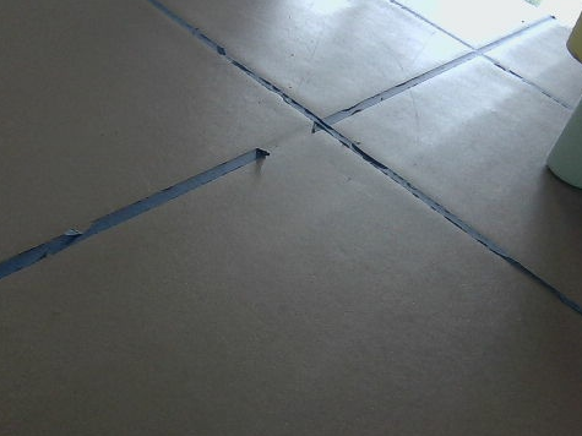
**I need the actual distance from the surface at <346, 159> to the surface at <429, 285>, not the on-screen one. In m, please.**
0.145 metres

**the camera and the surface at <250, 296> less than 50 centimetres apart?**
Yep.

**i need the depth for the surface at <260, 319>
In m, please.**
0.345 metres or so.

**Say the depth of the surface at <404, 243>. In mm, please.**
Its depth is about 448 millimetres.

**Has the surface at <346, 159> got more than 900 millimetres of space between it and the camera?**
Nope.

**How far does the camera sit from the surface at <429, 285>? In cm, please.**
It's roughly 42.0 centimetres from the lens.

